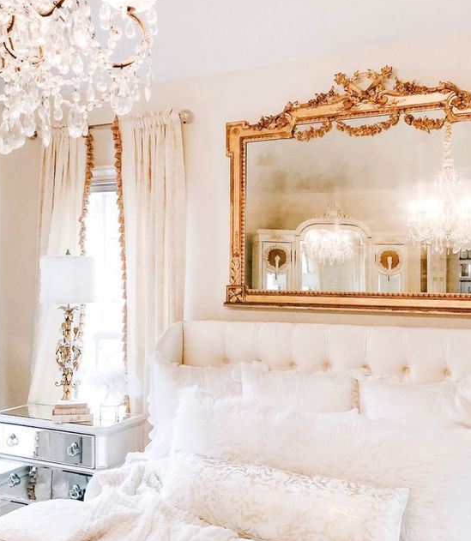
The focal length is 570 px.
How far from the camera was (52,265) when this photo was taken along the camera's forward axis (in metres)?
2.99

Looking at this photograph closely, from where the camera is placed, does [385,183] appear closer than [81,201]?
Yes

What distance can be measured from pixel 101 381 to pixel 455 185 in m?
1.95

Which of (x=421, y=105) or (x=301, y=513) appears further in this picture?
(x=421, y=105)

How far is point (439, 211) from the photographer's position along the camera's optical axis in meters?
2.53

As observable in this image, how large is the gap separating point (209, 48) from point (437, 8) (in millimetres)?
1089

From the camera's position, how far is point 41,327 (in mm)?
3422

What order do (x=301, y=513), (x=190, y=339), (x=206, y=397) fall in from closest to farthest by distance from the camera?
1. (x=301, y=513)
2. (x=206, y=397)
3. (x=190, y=339)

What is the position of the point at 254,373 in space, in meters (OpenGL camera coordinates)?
(0.08, -0.46, -2.52)

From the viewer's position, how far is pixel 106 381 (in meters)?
2.93

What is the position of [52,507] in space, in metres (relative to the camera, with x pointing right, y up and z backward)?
(-0.63, -0.82, -1.97)

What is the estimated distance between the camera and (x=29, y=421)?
2985 mm

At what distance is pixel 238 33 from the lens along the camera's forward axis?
2.72 metres

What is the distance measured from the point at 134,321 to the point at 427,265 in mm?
1573

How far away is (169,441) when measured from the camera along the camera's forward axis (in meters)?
2.53

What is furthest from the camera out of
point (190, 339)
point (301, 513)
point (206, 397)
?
point (190, 339)

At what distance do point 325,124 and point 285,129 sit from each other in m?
0.21

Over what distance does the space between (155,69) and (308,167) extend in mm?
1024

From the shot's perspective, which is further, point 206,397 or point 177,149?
point 177,149

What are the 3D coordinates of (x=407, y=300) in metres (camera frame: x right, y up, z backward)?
(0.77, -0.13, -2.56)

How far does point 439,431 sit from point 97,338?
2.21 m

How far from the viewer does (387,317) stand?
2.64 m

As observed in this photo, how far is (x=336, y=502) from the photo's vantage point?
172cm
